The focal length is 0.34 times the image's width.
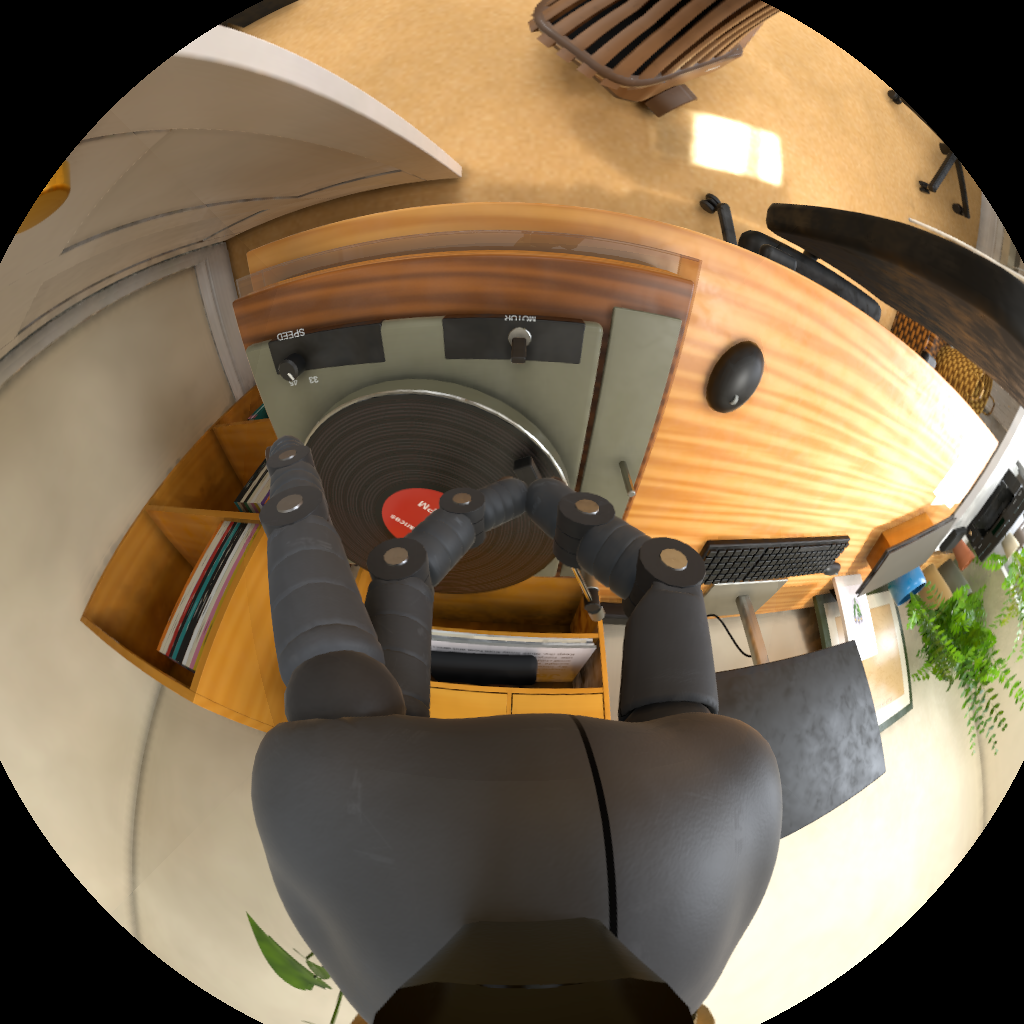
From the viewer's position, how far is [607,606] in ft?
2.34

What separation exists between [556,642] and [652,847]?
0.54m

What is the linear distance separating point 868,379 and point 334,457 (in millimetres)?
720

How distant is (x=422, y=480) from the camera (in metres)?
0.31

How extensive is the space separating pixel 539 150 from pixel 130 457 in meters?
1.41

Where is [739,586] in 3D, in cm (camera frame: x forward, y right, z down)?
(66.4, 52.9, 17.3)

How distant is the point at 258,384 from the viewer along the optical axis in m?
0.26

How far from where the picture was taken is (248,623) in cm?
46.1

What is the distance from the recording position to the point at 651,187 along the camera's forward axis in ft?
1.97

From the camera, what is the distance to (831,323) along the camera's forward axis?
0.25 metres

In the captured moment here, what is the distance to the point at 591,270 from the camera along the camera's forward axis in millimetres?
209

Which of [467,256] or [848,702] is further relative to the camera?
[848,702]

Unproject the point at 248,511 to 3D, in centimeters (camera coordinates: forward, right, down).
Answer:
(61.2, -59.2, -0.1)

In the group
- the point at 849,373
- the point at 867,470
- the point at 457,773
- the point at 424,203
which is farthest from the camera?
the point at 424,203

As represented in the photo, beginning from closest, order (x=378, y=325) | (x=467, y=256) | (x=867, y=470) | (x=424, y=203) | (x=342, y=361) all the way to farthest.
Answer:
(x=467, y=256) < (x=378, y=325) < (x=342, y=361) < (x=867, y=470) < (x=424, y=203)

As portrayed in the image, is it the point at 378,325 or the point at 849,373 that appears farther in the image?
the point at 849,373

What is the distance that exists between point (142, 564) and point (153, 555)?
0.161 ft

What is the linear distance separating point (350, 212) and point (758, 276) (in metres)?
1.08

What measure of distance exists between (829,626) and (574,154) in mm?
1546

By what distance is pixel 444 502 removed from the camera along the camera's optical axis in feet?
0.38

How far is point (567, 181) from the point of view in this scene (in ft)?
2.04

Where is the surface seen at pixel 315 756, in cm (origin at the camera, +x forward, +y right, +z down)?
(2.6, -2.1, 2.6)

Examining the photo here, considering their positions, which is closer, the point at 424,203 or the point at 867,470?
the point at 867,470
